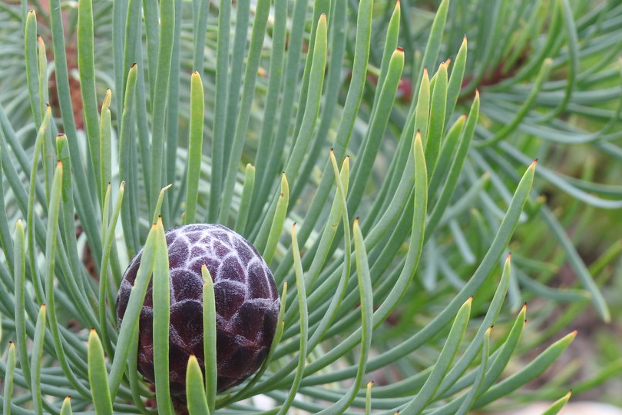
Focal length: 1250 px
Operator: What's the depth to the purple cone @ (231, 304) in cm?
Robot: 22.5
Operator: Is the separation between pixel (223, 113) and the camera under 20 cm?
Robot: No.
Operator: what's the real distance pixel (181, 285) to the purple cone @ (231, 304)
Answer in cm.
Robot: 1.0
Operator: What's the camera depth reading for pixel (240, 301) in cm?
Robot: 22.5
Operator: How far is pixel (240, 301) located from pixel (223, 113) in cm?
Robot: 4.2
Operator: For this image, determine the depth of pixel (181, 285). Answer in cm.
Robot: 22.4
